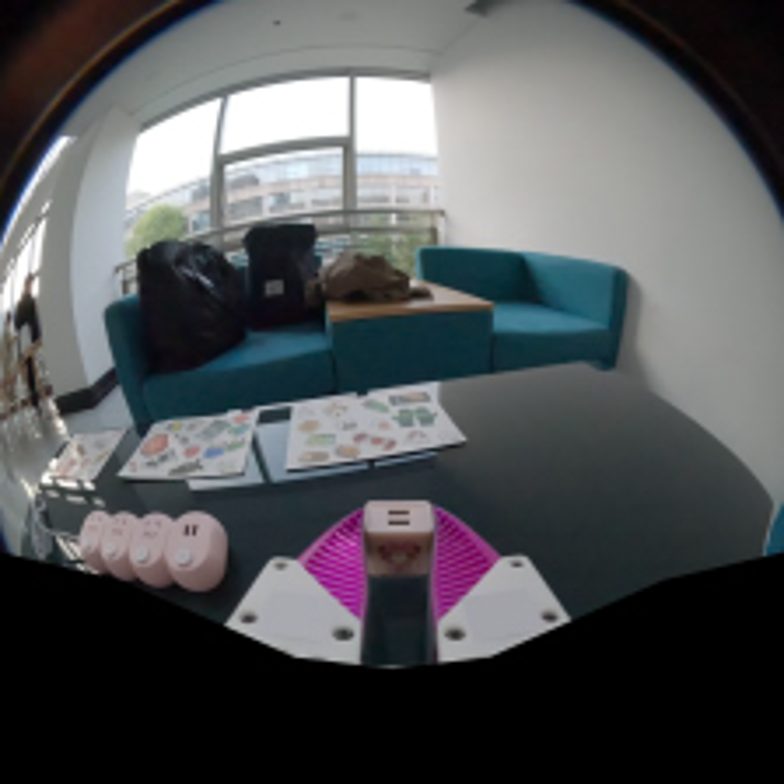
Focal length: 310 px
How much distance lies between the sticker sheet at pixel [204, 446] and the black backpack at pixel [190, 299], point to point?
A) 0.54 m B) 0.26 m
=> A
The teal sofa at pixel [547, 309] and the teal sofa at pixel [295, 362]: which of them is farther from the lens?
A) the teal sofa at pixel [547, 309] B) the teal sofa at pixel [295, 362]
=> A
